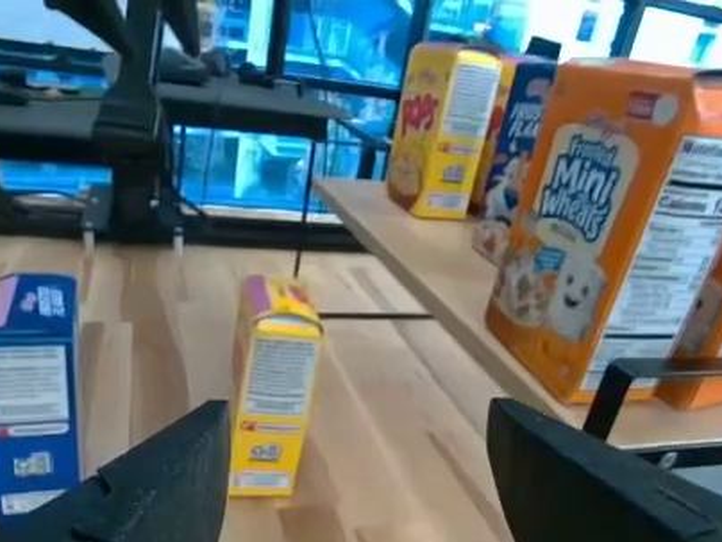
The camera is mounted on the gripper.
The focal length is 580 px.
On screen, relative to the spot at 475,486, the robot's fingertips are higher.
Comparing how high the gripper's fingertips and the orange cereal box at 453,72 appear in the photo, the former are lower.
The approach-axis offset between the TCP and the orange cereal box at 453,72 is 35.1 centimetres.
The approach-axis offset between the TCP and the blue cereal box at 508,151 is 28.5 centimetres.
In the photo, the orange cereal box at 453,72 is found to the right of the gripper.
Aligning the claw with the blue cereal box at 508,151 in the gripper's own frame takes 11.3 centimetres to the right and 2.8 centimetres up.
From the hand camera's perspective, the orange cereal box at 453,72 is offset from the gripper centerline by 7.8 centimetres up.
